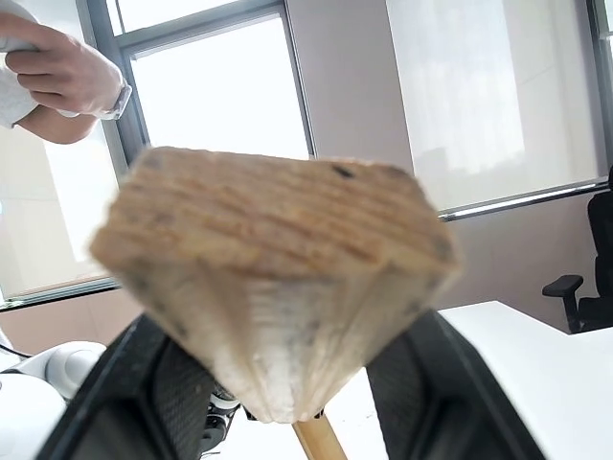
- What distance separates the point at (78, 346) from the camera? [inches] A rough figure will do. Reply in plain English.
- The distance from the camera to the point at (78, 346) comes out to 13 inches.
- From this vantage point, how far off is the point at (522, 315)? [inches] A rough figure will do. Reply in plain English.
- The point at (522, 315) appears at a camera distance of 31 inches.
- Would you say the point at (604, 195) sits under 30 inches away from the camera?
- no
